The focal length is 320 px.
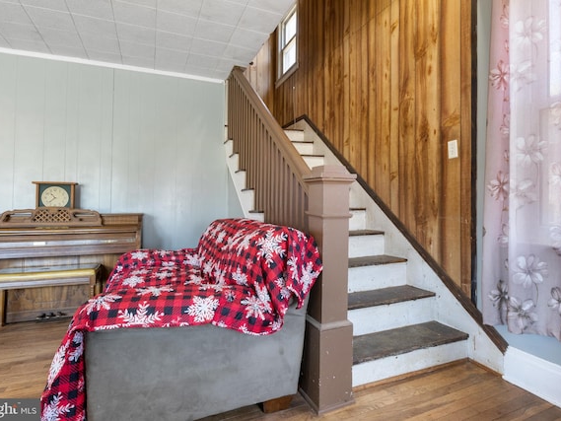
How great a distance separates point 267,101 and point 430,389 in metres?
4.26

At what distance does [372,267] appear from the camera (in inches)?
85.7

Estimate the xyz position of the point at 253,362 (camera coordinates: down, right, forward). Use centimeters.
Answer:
(66, -11, 137)

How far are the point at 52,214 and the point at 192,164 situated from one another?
4.63ft

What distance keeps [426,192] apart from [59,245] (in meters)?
2.95

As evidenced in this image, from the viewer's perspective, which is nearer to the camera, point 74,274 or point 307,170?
point 307,170

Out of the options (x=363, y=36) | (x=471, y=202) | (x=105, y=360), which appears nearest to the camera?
(x=105, y=360)

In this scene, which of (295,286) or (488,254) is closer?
(295,286)

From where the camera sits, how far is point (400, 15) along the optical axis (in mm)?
2369

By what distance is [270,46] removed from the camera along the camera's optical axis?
15.2ft

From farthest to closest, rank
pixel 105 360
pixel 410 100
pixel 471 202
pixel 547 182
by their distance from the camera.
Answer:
1. pixel 410 100
2. pixel 471 202
3. pixel 547 182
4. pixel 105 360

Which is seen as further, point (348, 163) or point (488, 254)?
point (348, 163)

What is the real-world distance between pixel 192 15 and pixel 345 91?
1.48m

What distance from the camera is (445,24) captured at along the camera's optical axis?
202 centimetres

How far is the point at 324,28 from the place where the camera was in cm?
343

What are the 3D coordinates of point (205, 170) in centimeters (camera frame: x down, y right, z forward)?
(-47, -87, 370)

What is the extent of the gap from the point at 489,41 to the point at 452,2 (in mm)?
447

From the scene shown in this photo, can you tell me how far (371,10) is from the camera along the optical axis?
269cm

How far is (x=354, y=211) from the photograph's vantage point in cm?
272

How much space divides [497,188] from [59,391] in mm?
2094

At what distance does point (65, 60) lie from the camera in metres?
3.19

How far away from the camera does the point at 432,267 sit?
2.10 m

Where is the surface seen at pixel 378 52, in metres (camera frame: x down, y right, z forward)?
(-1.32, 0.82, 2.62)
